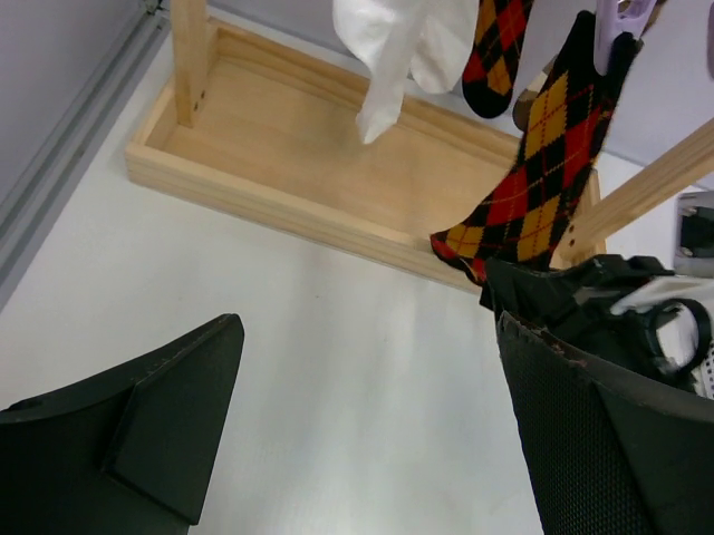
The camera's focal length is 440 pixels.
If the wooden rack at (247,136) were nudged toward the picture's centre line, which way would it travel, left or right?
right

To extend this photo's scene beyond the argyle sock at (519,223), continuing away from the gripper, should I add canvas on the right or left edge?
right

